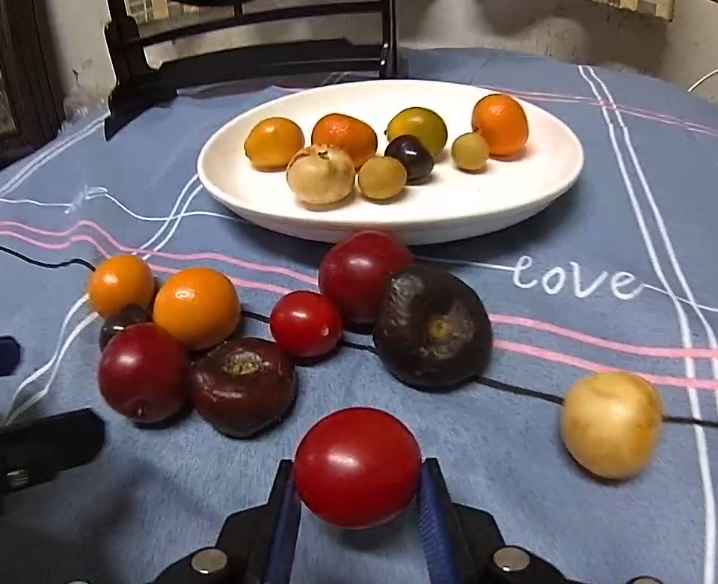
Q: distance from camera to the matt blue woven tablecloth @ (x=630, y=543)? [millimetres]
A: 116mm
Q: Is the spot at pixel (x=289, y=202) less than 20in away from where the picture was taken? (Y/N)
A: Y
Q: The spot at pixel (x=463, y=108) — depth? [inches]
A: 14.3in
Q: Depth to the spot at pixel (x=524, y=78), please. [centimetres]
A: 45.7cm
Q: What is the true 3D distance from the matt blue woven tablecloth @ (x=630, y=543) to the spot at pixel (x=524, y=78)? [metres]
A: 0.480m
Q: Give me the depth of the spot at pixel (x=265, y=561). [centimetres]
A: 7.4cm
